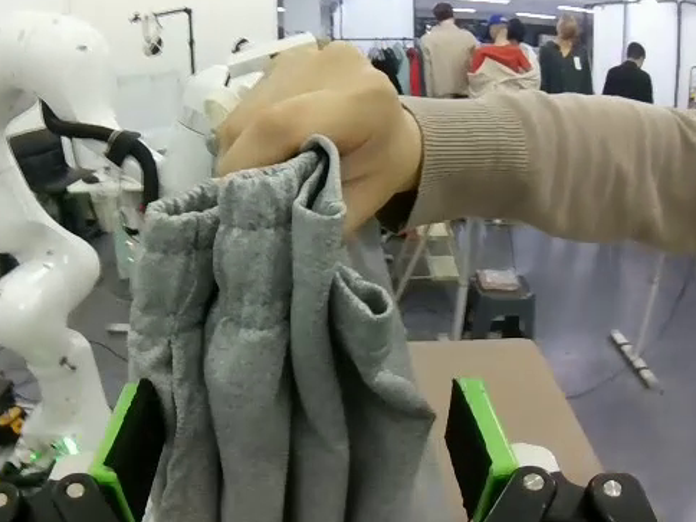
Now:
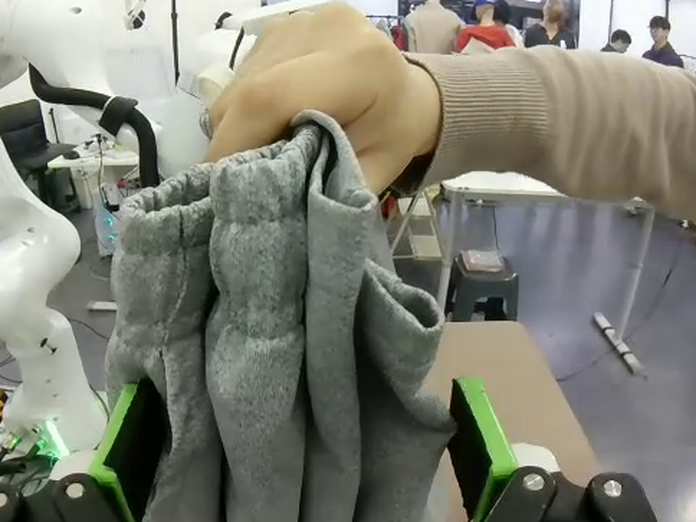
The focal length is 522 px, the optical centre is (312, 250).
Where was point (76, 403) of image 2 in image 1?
[95, 420]
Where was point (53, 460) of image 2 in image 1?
hidden
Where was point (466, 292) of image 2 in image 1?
[483, 311]
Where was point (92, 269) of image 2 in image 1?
[112, 291]
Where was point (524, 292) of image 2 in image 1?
[541, 311]
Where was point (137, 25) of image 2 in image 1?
[155, 51]
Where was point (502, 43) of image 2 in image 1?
[516, 62]
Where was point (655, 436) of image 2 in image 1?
[671, 451]
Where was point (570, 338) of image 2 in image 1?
[586, 355]
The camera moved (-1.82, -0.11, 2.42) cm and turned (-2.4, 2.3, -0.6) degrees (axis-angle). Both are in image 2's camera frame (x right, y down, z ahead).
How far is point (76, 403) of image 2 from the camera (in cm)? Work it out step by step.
In image 1: (95, 420)
Lens distortion: too large to triangulate
Depth ≈ 78.4 cm
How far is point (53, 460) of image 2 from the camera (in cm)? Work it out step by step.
In image 1: hidden, so can't triangulate
Depth ≈ 74.8 cm
